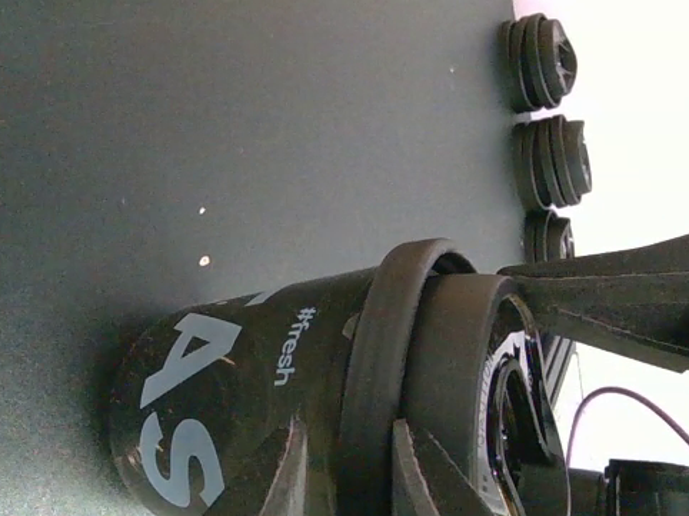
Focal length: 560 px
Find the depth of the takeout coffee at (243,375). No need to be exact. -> 12 centimetres
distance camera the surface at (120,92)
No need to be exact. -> 17 centimetres
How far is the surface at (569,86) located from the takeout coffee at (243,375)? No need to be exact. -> 53 centimetres
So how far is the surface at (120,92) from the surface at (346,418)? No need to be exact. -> 13 centimetres
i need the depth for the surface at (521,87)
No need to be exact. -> 52 centimetres
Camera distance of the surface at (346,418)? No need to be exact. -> 9 centimetres
